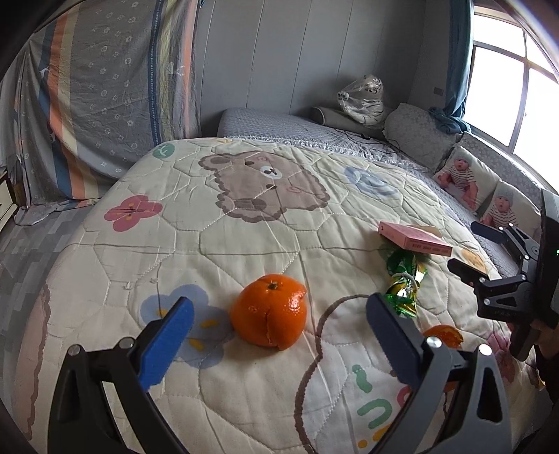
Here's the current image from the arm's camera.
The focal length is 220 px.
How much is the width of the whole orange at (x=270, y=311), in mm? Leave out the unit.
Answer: 54
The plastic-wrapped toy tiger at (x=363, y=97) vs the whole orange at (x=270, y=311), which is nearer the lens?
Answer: whole orange
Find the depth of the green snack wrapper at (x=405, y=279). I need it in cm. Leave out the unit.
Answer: 18.9
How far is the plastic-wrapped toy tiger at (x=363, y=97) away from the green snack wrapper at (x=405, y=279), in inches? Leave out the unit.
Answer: 76.4
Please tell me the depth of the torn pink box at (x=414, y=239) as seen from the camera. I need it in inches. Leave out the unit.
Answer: 8.4
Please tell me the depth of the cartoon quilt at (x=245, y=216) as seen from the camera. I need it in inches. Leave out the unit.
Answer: 10.2
